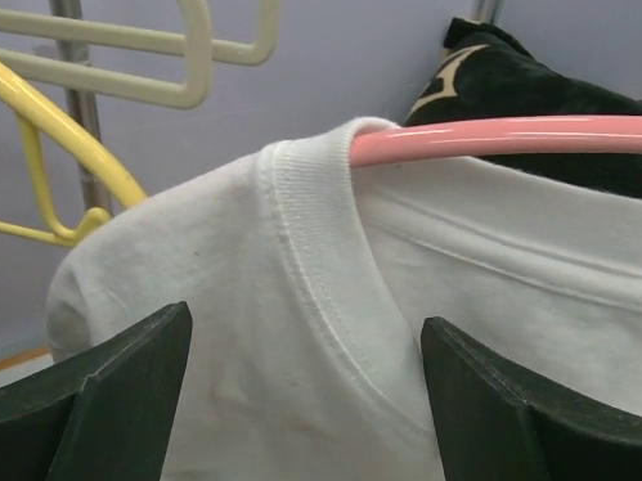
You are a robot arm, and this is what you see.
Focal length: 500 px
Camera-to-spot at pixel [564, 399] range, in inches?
Approximately 3.3in.

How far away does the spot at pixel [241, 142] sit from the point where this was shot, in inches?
Approximately 25.4in.

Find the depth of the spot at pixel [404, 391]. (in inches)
Approximately 5.4in.

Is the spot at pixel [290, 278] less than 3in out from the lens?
No.

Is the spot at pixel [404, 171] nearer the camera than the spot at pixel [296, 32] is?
Yes.

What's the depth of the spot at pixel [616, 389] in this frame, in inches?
Approximately 4.8in.

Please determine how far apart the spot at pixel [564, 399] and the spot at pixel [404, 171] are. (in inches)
Approximately 2.5in.

